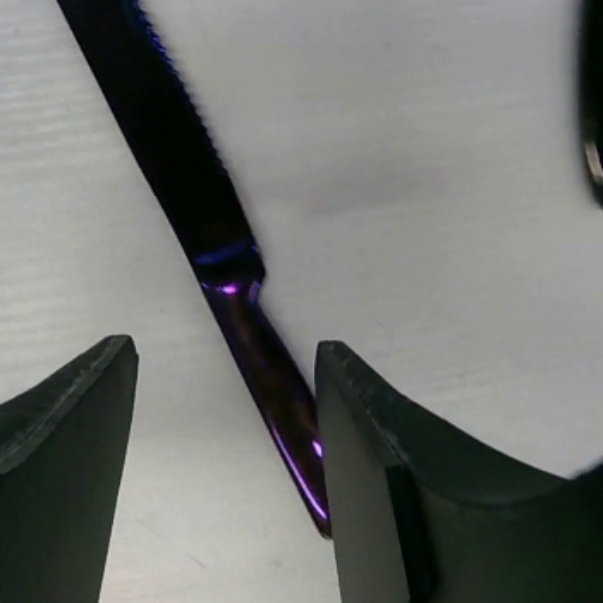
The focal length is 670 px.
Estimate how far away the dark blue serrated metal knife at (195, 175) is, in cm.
16.8
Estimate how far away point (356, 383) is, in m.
0.111
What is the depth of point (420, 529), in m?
0.061
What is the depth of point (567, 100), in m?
0.167
